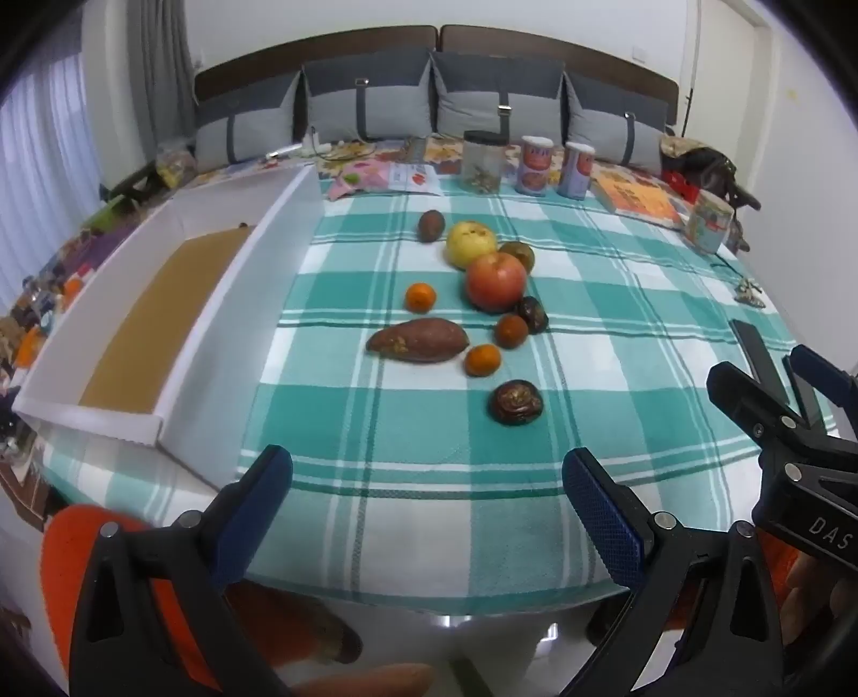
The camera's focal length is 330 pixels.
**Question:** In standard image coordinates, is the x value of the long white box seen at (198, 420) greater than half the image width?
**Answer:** no

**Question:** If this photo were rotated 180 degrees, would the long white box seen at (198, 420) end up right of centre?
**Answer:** yes

